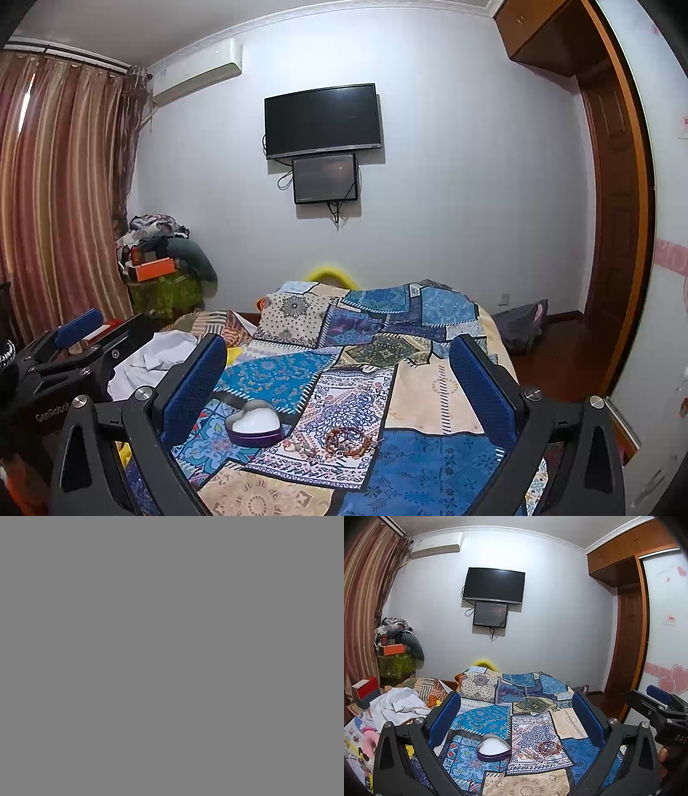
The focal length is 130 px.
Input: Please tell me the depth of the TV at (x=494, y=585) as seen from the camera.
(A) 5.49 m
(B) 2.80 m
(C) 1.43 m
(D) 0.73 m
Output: C
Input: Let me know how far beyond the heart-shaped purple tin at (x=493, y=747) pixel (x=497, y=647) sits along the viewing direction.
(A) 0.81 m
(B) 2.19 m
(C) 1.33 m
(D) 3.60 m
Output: C
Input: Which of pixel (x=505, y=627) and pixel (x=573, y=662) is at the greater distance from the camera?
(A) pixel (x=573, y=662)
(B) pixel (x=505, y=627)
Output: A
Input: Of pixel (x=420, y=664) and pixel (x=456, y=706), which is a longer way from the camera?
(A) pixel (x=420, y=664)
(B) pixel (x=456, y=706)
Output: A
